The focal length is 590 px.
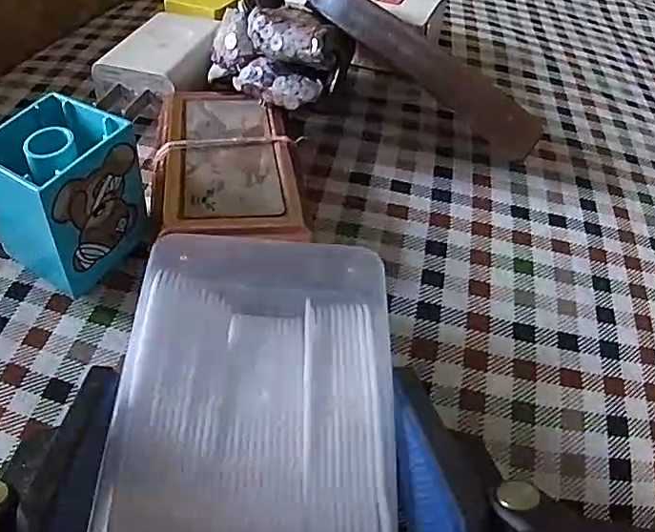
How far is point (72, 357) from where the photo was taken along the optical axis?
135 millimetres

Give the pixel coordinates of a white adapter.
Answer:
(152, 59)

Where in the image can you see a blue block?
(66,188)

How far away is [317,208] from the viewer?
18.0 centimetres

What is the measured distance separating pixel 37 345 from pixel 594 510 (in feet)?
0.47

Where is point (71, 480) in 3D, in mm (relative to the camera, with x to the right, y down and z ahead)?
(-39, 35, 81)

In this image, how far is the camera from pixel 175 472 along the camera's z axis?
9.6 cm

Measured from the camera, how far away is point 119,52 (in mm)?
199

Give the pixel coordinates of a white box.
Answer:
(395,2)

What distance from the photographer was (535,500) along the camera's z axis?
0.257 ft

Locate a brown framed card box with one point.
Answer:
(233,169)

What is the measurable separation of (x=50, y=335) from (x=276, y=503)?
0.08m

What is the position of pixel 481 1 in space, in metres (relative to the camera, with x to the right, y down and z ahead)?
(0.094, -0.152, 0.310)

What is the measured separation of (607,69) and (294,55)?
0.19m

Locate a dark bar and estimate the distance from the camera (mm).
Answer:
(433, 69), 191 mm

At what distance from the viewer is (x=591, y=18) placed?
31.5cm

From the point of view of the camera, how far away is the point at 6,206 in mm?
128

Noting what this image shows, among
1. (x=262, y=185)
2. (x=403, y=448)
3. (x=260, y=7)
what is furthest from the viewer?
(x=260, y=7)

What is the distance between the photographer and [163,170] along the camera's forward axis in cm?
16.2

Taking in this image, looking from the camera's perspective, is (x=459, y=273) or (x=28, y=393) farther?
(x=459, y=273)

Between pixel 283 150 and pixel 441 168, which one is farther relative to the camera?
pixel 441 168

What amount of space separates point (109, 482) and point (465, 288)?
10.8cm

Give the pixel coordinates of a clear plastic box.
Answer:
(252, 431)
